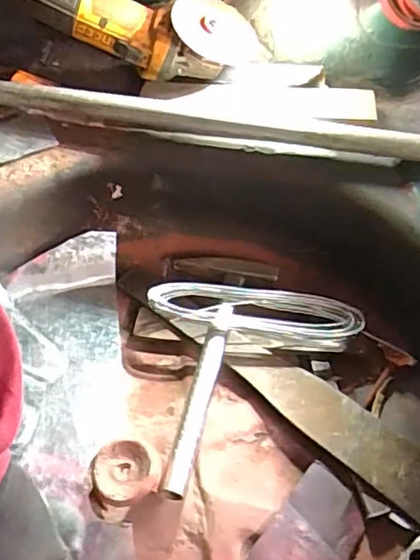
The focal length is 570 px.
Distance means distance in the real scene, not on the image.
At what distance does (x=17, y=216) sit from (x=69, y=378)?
0.182 m

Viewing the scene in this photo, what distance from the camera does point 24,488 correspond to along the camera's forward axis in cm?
44.3

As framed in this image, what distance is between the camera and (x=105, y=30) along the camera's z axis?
591mm

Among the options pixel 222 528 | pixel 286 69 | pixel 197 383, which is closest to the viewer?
pixel 222 528

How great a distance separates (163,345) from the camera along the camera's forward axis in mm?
634

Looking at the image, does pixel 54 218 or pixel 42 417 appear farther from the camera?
pixel 54 218

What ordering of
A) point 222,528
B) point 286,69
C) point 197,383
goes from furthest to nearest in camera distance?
point 286,69
point 197,383
point 222,528

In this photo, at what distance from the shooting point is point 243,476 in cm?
54.0

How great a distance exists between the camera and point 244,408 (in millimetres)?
582

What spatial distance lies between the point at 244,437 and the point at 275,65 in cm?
39.5

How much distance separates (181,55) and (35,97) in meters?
0.164

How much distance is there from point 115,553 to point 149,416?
0.402 ft

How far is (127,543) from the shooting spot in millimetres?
502

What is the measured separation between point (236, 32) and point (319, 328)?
33.1cm

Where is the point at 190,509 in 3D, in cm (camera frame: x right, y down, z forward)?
(-1.7, 20.2, 51.6)

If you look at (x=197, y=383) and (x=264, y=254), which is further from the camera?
(x=264, y=254)

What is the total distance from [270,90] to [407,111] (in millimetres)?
154

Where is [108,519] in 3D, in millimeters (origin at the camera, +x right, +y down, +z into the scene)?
(-88, 207, 509)

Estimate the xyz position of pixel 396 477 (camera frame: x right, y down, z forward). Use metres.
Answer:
(0.170, 0.179, 0.531)

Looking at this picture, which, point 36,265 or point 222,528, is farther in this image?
point 36,265

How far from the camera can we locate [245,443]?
1.832ft

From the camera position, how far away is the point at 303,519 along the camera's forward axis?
51.8cm

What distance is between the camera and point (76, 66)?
27.07 inches
